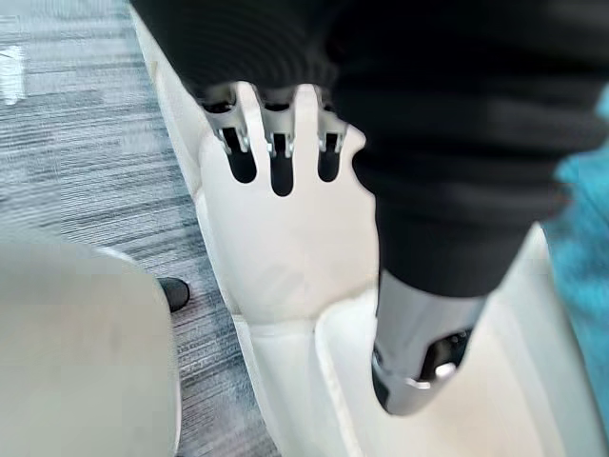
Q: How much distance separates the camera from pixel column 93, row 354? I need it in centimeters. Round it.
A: Estimated at 14 cm.
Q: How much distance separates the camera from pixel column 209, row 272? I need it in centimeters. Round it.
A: Estimated at 63 cm.
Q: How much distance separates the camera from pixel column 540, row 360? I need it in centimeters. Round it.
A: Estimated at 21 cm.
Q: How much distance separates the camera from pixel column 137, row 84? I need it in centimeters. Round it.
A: Estimated at 70 cm.
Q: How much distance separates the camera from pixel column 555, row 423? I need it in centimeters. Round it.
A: Estimated at 19 cm.
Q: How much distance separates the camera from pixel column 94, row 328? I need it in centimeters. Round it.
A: Estimated at 14 cm.
